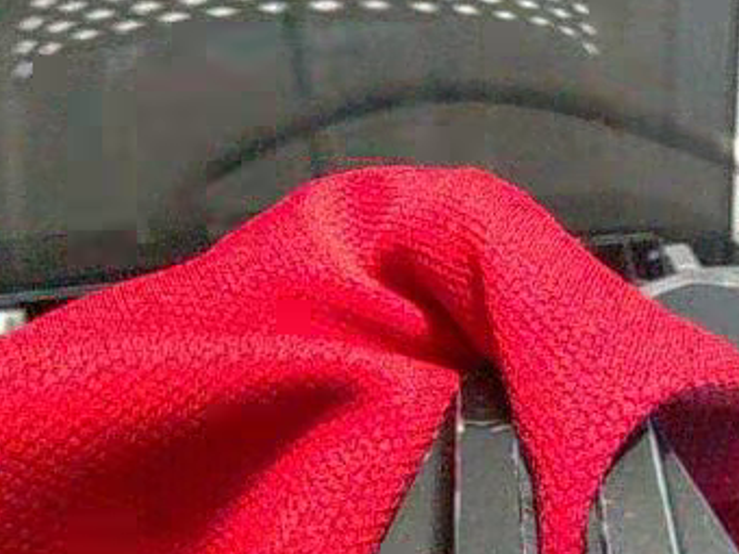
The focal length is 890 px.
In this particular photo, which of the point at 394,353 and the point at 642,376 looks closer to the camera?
the point at 642,376

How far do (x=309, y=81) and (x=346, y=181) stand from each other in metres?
0.288

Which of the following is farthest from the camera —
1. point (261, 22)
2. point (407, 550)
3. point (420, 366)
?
point (261, 22)

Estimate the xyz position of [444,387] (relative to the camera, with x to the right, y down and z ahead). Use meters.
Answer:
(0.008, 0.011, 0.092)

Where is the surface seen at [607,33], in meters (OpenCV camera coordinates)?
(0.114, -0.117, 0.416)

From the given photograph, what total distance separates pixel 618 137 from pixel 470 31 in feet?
0.315

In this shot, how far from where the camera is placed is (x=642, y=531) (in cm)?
7.0

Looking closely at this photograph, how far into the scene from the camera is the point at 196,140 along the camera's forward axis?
395 millimetres

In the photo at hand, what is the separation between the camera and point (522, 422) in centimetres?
8.1

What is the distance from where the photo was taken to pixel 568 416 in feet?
0.255

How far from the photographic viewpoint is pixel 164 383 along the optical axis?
0.314ft

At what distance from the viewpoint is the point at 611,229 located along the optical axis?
45.3 cm

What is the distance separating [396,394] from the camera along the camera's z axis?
0.302 feet

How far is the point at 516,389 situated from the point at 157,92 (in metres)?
0.329

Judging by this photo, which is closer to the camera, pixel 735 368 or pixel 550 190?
pixel 735 368

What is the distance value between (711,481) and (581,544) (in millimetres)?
23

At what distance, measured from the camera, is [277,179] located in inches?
16.16

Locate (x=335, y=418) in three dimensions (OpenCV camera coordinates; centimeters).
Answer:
(-0.4, 1.5, 9.6)

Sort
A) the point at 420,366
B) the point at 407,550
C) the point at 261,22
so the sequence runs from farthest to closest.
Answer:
the point at 261,22
the point at 420,366
the point at 407,550

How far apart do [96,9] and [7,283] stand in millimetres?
123

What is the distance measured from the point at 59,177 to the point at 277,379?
0.316 metres

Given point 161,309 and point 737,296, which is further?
point 737,296

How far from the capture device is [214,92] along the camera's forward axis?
1.276ft
